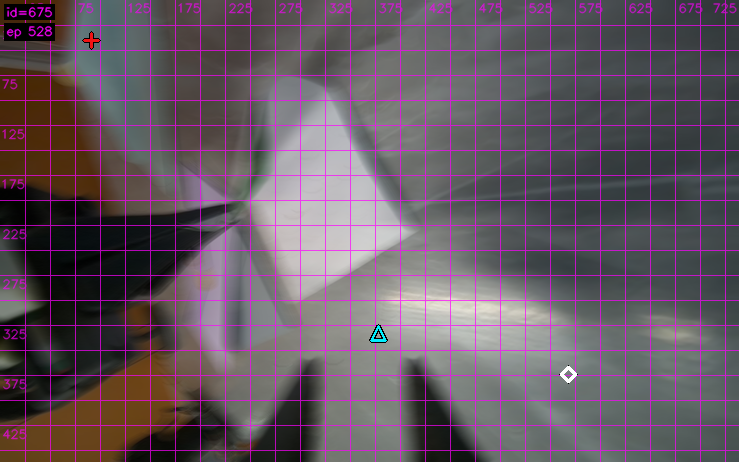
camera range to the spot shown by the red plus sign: 31.1 centimetres
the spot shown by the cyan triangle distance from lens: 17.1 centimetres
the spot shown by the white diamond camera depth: 10.7 centimetres
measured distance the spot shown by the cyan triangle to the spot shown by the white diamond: 9.9 centimetres
